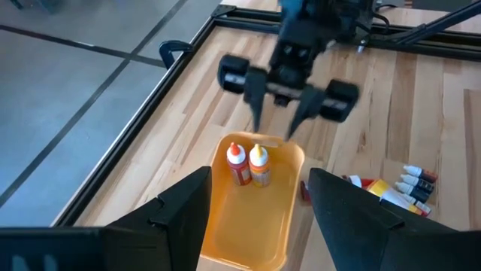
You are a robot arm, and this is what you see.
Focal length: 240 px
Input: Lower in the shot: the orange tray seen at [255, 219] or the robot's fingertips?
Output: the orange tray seen at [255, 219]
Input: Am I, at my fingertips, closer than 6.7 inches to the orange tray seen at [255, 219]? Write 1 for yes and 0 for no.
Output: 0
